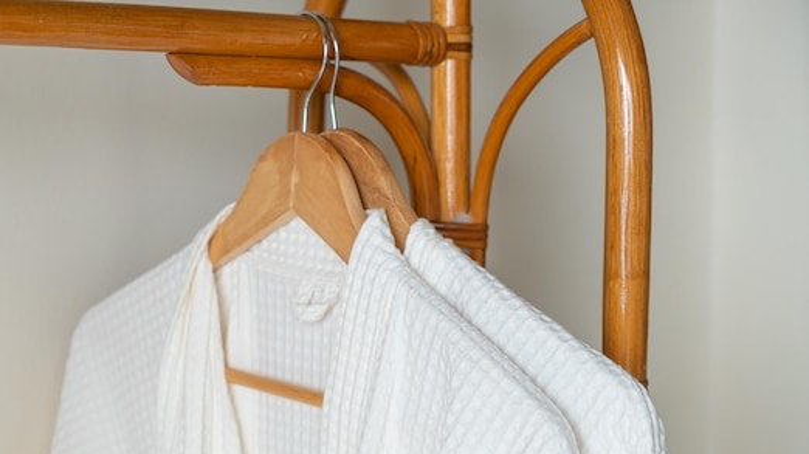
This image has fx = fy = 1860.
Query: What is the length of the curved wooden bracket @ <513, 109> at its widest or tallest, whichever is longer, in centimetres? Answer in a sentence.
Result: Taking its longest dimension, the curved wooden bracket @ <513, 109> measures about 20 centimeters.
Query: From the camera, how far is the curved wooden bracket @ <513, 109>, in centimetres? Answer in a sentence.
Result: The camera sees the curved wooden bracket @ <513, 109> at a depth of 160 centimeters.
